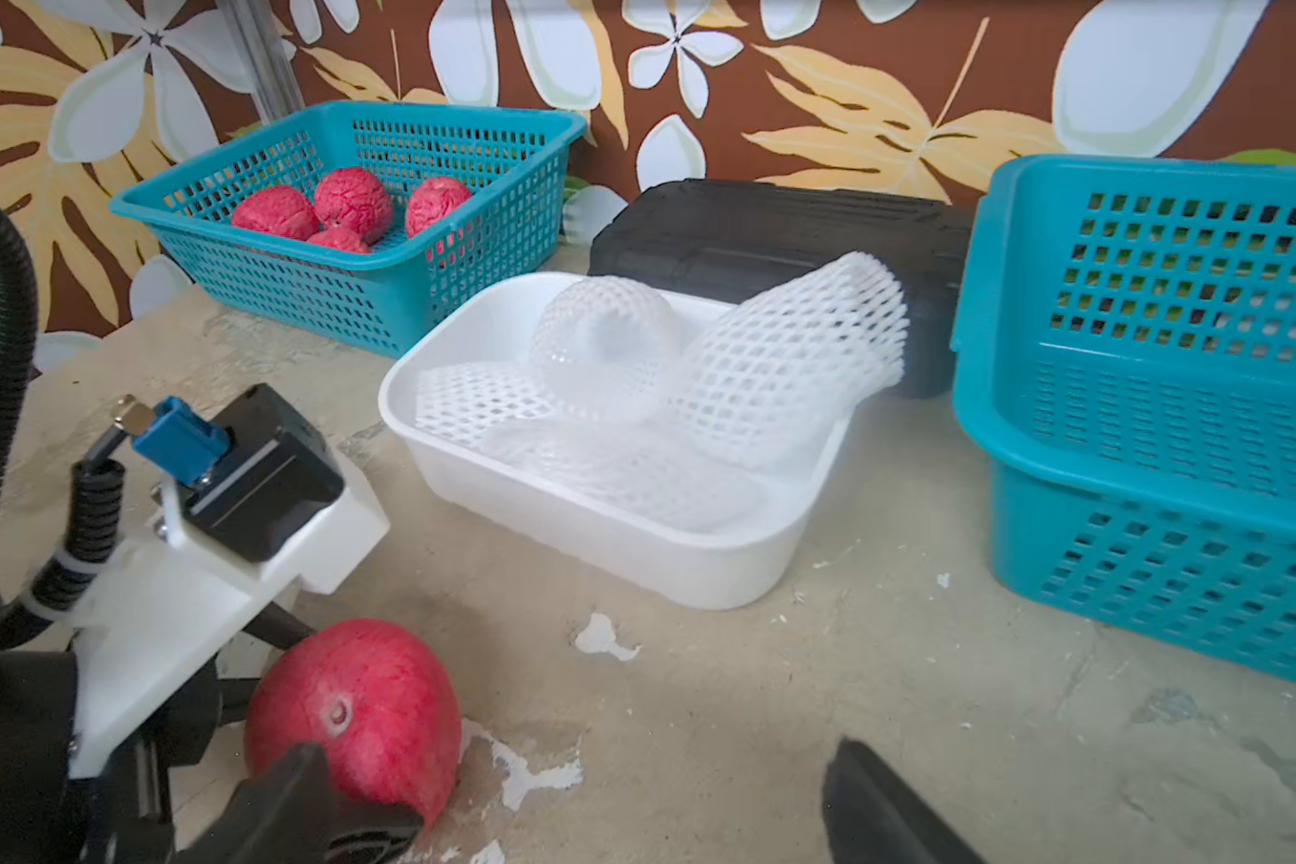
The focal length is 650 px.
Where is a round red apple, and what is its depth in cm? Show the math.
Position in the image: (357, 694)
Edges: (261, 681), (459, 739)
Span in pixels = sqrt((459 - 261)^2 + (739 - 681)^2) = 206 px
Physical span: about 7.6 cm
Distance = focal length * physical span / span in pixels = 650 * 7.6 / 206 = 24.0 cm
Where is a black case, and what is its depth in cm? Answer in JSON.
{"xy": [721, 240], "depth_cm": 43.3}
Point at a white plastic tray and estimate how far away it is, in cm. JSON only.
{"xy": [714, 571], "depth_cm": 27.5}
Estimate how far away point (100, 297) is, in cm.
64.5
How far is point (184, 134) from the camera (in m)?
0.678
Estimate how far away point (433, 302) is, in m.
0.459
